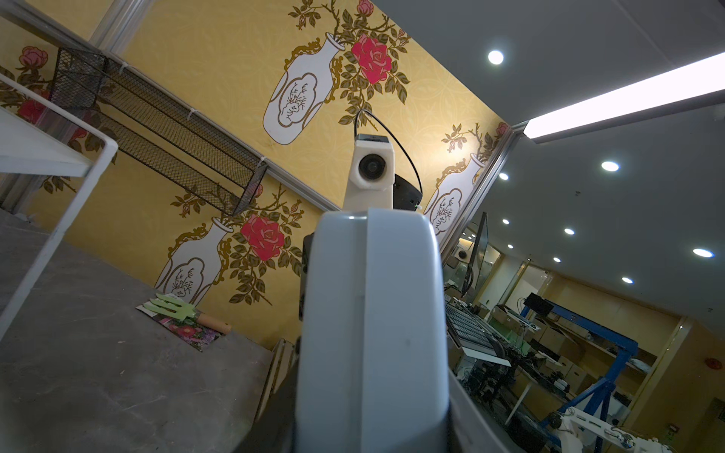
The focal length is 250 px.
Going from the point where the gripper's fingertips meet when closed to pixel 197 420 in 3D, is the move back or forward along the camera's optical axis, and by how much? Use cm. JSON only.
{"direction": "forward", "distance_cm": 33.0}

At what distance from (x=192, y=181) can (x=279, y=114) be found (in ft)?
0.956

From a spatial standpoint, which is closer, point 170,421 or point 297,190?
point 170,421

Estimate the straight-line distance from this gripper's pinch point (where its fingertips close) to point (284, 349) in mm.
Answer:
731

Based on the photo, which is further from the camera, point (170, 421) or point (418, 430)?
point (170, 421)

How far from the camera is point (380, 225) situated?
7.9 centimetres

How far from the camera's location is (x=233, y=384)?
1.737 feet

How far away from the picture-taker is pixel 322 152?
0.750 meters

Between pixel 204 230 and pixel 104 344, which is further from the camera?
pixel 204 230

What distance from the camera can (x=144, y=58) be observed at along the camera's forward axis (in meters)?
0.655

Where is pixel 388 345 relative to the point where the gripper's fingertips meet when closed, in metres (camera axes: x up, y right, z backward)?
(0.018, 0.006, 0.027)

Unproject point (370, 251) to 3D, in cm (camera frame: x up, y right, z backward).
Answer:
(-0.9, 0.2, -7.7)

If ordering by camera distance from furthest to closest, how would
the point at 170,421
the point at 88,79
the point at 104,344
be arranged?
the point at 88,79 → the point at 104,344 → the point at 170,421

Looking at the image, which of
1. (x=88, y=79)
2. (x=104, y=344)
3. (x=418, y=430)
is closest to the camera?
(x=418, y=430)

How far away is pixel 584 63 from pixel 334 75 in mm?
607

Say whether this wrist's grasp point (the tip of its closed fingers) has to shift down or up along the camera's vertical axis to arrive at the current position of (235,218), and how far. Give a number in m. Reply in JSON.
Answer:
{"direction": "up", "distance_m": 0.054}

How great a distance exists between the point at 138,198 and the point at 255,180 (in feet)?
1.090

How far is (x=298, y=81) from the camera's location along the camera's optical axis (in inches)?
28.55

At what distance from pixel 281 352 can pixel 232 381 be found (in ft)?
0.618

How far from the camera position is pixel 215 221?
2.348 feet

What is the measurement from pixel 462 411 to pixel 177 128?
823 millimetres

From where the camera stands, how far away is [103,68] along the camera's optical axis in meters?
0.613

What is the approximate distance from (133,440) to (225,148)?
559 mm

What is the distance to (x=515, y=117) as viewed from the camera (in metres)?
0.791

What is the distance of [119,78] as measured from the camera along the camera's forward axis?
62.5 cm

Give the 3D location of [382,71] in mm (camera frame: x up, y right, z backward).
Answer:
(418, 53, -765)

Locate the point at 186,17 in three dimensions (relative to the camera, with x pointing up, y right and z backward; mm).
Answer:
(496, -469, -664)
